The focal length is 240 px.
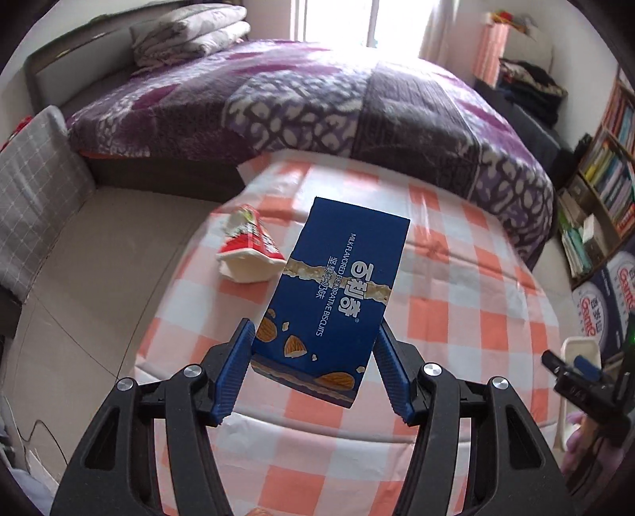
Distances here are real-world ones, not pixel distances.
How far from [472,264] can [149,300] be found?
2.317ft

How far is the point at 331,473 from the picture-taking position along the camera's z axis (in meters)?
0.174

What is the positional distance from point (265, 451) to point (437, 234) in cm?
35.8

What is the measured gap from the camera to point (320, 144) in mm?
448

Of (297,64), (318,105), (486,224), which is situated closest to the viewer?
(486,224)

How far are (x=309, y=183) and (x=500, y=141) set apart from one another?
1.650ft

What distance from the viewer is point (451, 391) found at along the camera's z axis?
61mm

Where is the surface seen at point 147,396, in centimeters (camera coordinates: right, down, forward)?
(-5.8, 4.7, 6.1)

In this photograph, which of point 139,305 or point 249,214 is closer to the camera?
point 249,214

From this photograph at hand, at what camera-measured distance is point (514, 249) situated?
1.193 ft

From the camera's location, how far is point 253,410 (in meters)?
0.206

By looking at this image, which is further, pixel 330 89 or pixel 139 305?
pixel 139 305

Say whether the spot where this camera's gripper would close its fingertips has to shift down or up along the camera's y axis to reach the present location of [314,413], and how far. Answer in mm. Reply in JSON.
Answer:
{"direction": "down", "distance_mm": 114}

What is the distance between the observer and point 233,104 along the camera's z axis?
1.411 feet

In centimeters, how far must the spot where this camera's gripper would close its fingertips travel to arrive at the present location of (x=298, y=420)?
14.1

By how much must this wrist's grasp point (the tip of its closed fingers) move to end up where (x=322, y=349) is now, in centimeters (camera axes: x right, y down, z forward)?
(0.5, 0.3, -2.9)

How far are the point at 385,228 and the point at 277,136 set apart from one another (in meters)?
0.429

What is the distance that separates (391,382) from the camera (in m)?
0.082

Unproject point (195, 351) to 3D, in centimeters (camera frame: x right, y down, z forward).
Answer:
(-12.7, 9.7, 23.3)

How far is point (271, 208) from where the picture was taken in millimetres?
339

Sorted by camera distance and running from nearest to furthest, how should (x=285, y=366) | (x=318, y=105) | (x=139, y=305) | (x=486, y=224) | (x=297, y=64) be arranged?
(x=285, y=366) < (x=486, y=224) < (x=318, y=105) < (x=139, y=305) < (x=297, y=64)

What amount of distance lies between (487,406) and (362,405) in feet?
0.621

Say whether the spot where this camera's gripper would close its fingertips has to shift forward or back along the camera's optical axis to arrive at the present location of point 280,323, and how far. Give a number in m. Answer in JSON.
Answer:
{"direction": "back", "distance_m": 0.022}

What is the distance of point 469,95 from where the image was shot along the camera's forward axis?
0.649m

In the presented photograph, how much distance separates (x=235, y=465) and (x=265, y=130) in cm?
55.4

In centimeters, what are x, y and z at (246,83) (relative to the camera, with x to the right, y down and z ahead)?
(-16.1, -43.7, 46.4)

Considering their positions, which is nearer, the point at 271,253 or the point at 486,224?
the point at 271,253
